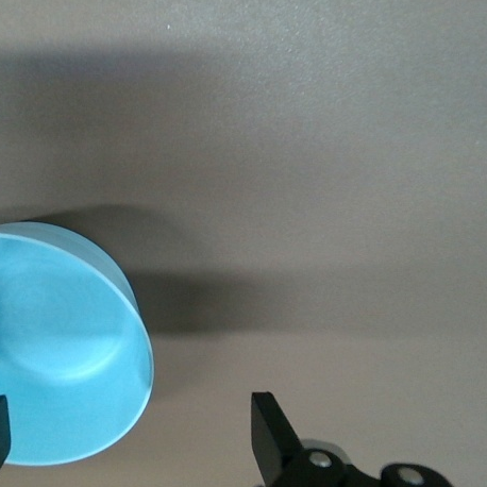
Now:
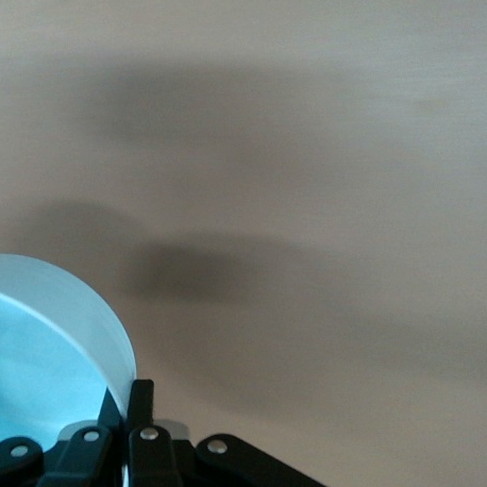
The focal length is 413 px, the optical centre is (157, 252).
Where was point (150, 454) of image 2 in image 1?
on the gripper
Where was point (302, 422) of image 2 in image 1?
out of view
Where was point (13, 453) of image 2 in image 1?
on the gripper
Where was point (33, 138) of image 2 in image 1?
out of view
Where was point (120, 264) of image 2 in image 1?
out of view
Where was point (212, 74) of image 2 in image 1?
out of view
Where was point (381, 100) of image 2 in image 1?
out of view
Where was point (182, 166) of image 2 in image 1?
out of view
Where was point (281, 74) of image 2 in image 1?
out of view
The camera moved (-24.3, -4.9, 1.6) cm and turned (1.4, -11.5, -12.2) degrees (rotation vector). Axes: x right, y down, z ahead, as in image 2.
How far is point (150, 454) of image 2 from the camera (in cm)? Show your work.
In image 1: it moves with the camera, so can't triangulate
Depth ≈ 10.6 cm
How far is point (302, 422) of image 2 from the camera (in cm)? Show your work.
In image 1: out of view, so can't triangulate
Depth ≈ 26.1 cm
